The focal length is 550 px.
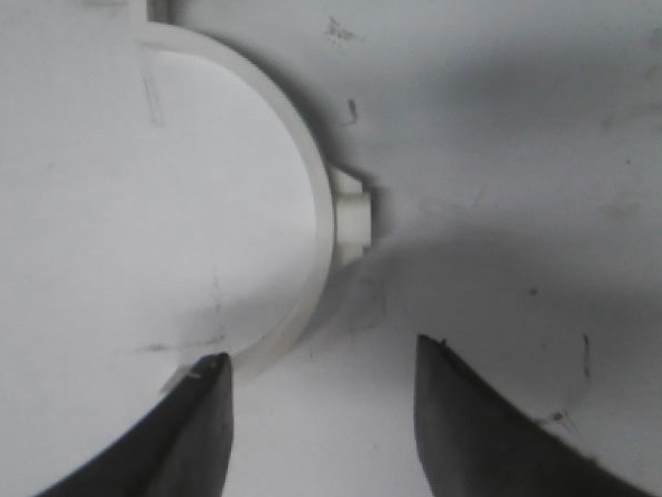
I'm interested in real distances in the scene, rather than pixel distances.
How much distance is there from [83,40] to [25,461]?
161mm

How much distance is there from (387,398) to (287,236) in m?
0.07

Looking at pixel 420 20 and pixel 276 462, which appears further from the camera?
pixel 276 462

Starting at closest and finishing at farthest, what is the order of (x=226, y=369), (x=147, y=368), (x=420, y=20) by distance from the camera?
(x=226, y=369) → (x=420, y=20) → (x=147, y=368)

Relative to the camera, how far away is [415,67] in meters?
0.19

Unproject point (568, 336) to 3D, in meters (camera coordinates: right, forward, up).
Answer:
(0.084, 0.201, -0.031)

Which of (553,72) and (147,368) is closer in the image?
(553,72)

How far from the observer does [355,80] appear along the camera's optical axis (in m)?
0.19

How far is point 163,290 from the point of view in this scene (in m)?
0.20

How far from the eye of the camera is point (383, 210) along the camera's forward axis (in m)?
0.20

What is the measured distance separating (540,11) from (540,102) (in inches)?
1.15

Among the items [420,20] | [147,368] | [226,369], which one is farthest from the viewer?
[147,368]

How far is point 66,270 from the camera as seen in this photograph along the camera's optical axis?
0.20 meters

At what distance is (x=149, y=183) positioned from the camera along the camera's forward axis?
197 millimetres

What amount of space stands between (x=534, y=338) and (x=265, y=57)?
0.14 m

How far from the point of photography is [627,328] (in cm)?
20.0

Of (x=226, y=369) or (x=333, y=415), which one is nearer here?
(x=226, y=369)

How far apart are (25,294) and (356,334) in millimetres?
124

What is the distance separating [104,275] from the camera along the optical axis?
202mm

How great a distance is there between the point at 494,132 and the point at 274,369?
0.12 m

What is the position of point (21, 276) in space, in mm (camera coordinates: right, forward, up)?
(-114, 203, -10)

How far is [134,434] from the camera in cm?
8.2

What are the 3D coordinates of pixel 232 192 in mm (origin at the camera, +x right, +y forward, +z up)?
(-35, 196, 20)
